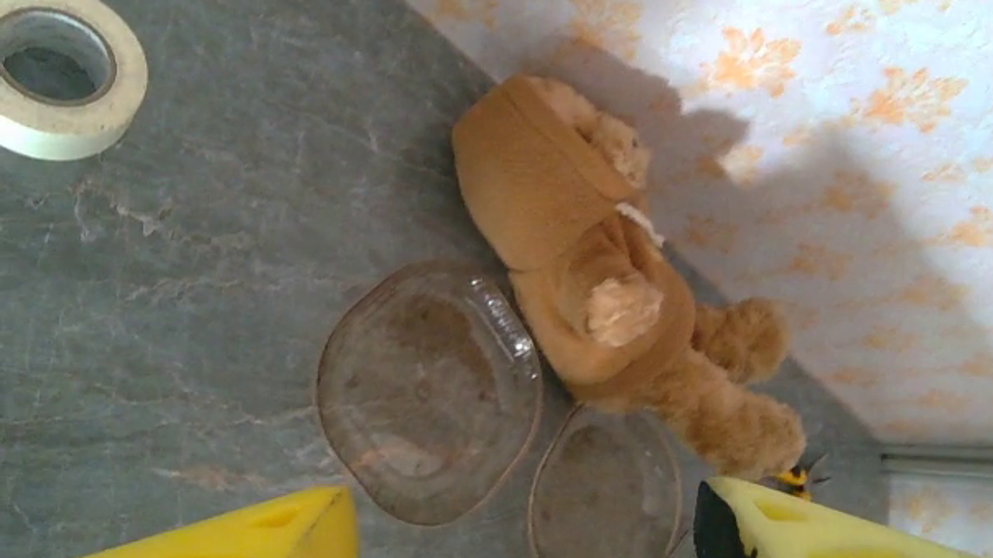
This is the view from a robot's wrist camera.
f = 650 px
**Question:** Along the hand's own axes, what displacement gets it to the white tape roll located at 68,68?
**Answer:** Left: 0.209 m, up: 0.030 m, forward: 0.230 m.

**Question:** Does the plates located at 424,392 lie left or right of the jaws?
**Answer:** Left.

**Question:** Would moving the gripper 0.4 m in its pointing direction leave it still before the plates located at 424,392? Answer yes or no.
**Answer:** No.

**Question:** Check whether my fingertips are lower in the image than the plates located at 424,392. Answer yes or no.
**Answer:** Yes.

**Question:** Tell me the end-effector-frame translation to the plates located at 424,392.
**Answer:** Left: 0.062 m, down: 0.162 m, forward: 0.251 m.

